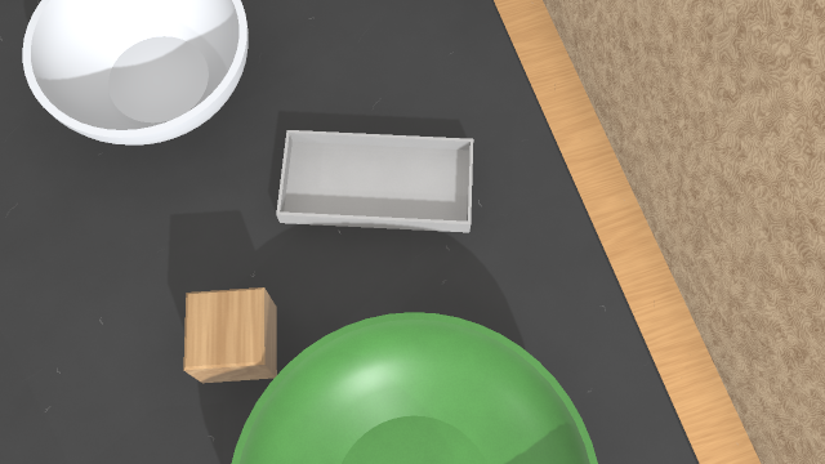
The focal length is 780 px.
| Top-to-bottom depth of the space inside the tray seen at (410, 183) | 9 millimetres |
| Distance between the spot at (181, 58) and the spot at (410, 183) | 142 millimetres |
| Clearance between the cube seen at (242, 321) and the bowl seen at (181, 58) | 77 millimetres |
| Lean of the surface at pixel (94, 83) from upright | 50 deg |
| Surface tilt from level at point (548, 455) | 42 deg |
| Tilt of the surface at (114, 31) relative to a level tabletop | 43 deg |
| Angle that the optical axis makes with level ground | 69 deg |
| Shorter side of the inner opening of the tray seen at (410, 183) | 43 millimetres |
